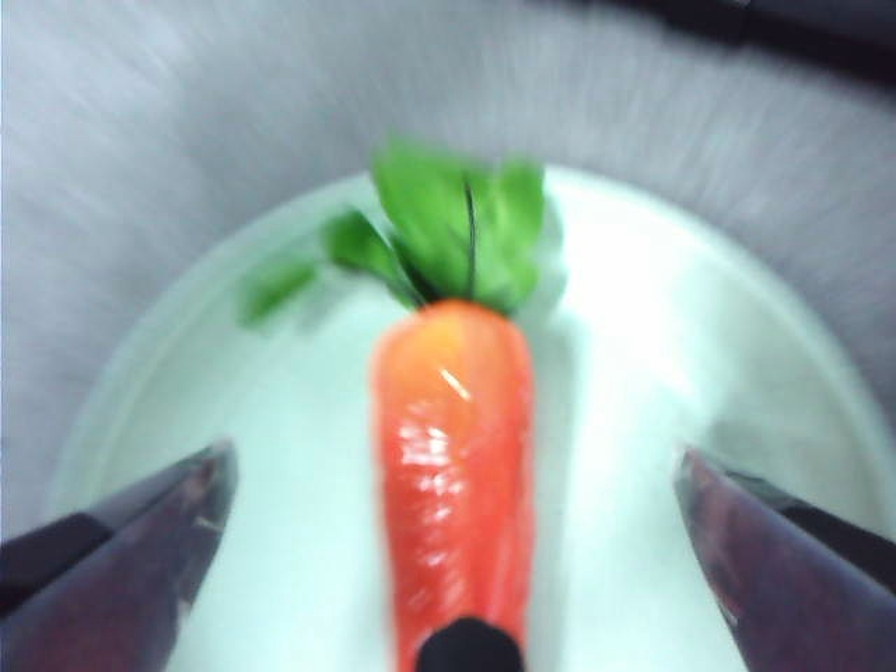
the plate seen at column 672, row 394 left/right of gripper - right
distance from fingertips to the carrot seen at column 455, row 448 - 0.2 centimeters
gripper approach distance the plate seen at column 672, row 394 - 3.6 centimeters
